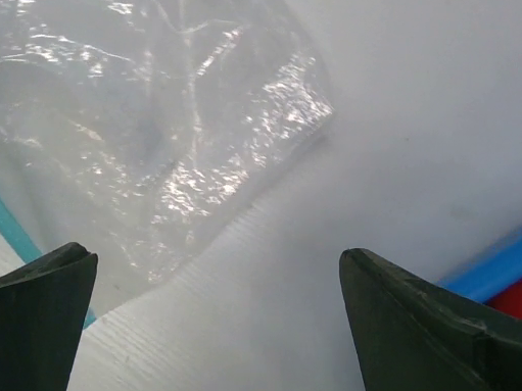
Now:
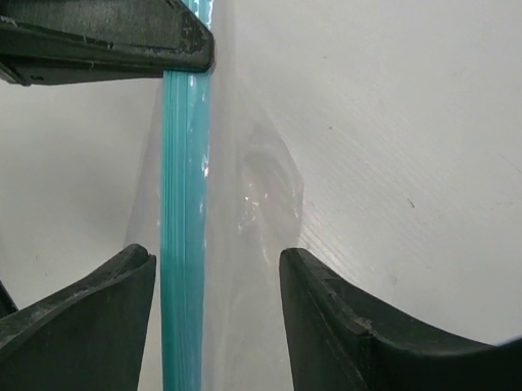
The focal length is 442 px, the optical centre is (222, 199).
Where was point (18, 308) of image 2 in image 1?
out of view
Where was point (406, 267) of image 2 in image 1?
[168, 146]
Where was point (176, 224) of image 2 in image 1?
moved
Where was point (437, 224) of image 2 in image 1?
[188, 100]
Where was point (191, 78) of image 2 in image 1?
moved
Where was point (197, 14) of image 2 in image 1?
moved
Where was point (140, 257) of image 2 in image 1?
on the gripper
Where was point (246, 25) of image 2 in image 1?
out of view
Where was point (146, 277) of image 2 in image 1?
on the gripper
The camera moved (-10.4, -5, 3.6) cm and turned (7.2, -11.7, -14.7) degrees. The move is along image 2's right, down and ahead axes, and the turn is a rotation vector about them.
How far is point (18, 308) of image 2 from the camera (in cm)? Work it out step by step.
Match in image 1: out of view, so can't triangulate
Depth by eye ≈ 37.0 cm
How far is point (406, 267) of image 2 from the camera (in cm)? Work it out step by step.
Match in image 1: (168, 146)
Lens distortion: small
Corrected for the turn = (168, 146) rotated by (-7.2, 11.7, 14.7) degrees = (266, 201)
Shift in x = 266 − 406 = -140 px
Pixels from centre = 266 − 222 = 44 px
Depth = (focal length × move right − pixels from centre × move ahead) ÷ shift = (442 × (-10.4) − 44 × 3.6) ÷ (-140) = (-4596.8 − 158.4) ÷ (-140) = -4755.2 ÷ (-140) = 34.0 cm
